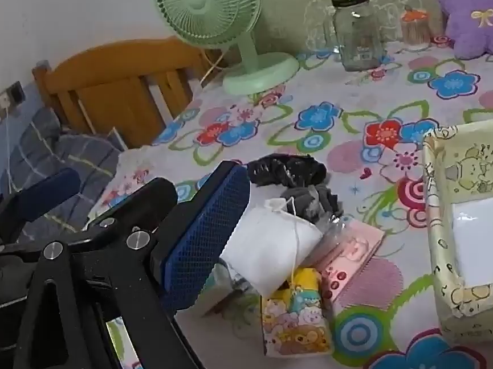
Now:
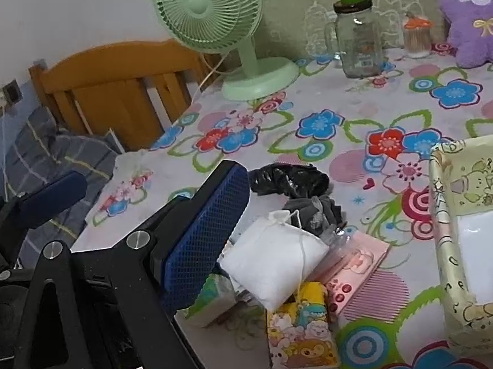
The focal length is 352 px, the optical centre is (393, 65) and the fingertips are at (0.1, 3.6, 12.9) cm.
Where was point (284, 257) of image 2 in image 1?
[279, 244]
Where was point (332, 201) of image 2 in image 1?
[328, 190]
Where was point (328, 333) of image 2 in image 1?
[321, 319]
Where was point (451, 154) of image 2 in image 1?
[443, 140]
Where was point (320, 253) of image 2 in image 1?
[314, 239]
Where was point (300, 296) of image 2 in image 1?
[294, 282]
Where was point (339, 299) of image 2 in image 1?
[334, 286]
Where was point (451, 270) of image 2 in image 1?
[440, 252]
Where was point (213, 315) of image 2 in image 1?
[210, 304]
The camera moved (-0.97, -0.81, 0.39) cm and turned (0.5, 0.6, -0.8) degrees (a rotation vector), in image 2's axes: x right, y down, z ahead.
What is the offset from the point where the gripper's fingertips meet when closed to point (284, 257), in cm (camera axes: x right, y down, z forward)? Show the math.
Same point in image 1: (279, 244)
Lens distortion: too large to triangulate
Estimated depth ≈ 22.4 cm
Right of the camera ≈ -8.0 cm
Down from the camera ≈ 14.3 cm
From the fingertips = (right, down, depth) − fingertips = (-8.0, 14.3, 22.4) − (0.1, 3.6, 12.9) = (-8.1, 10.7, 9.5) cm
Would closing now pinch that exact spot? no
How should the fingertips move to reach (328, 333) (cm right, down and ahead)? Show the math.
Same point in image 1: (321, 319)
Lens distortion: noticeable, but triangulation still works here
Corrected for the turn = (321, 319) rotated by (-0.5, -0.6, 0.8) degrees = (313, 323)
Disparity in x = 313 − 328 = -15 px
Pixels from centre = 313 − 393 = -80 px
Depth = (focal length × move right − pixels from centre × move ahead) / disparity = (352 × (-0.97) − (-80) × 0.39) / (-15) = (-341.44 − (-31.2)) / (-15) = -310.24 / (-15) = 20.7 cm
Right of the camera ≈ -5.0 cm
Down from the camera ≈ 20.4 cm
From the fingertips = (right, down, depth) − fingertips = (-5.0, 20.4, 20.7) − (0.1, 3.6, 12.9) = (-5.1, 16.8, 7.8) cm
Would closing now pinch that exact spot? no
